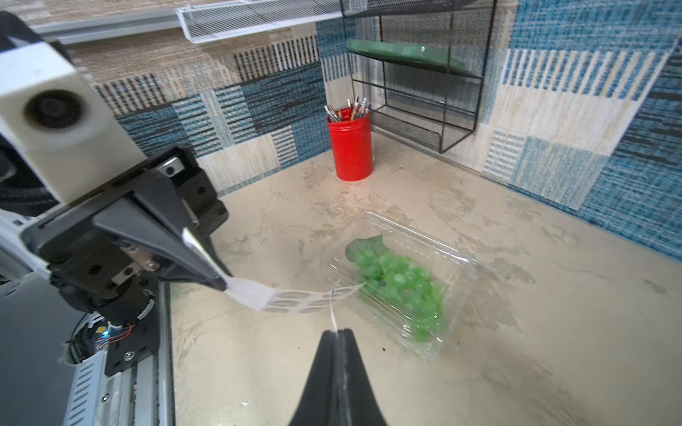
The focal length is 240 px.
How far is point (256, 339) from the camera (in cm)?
37.4
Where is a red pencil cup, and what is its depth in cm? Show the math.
Position in the image: (351, 135)
Opposite edges: (332, 147), (370, 141)
Size in pixels = √((370 - 332)² + (147 - 141)²) = 38 px
Physical size ≈ 10.0 cm
Depth = focal length × physical size / size in pixels = 240 × 10.0 / 38 = 63.2 cm
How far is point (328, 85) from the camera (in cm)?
77.8
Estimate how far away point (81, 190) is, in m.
0.152
